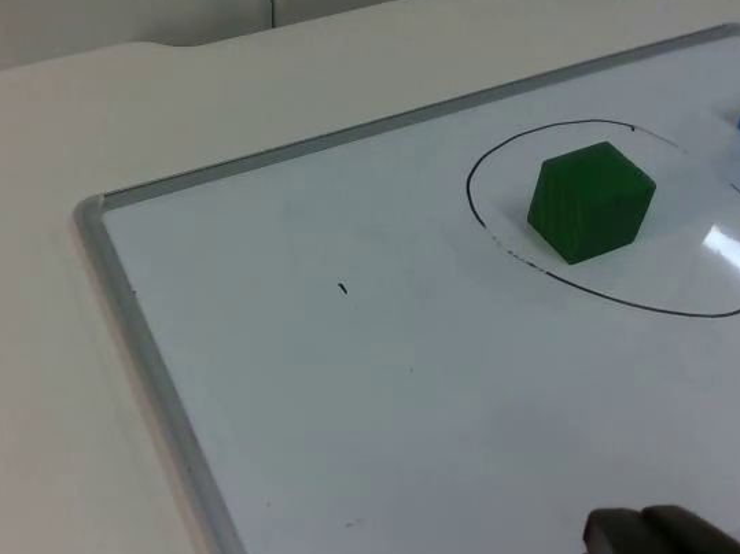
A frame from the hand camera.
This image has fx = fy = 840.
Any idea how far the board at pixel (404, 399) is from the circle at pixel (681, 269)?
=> 210 mm
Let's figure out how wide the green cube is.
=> 78 mm
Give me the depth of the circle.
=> 537 mm
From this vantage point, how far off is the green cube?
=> 503 mm
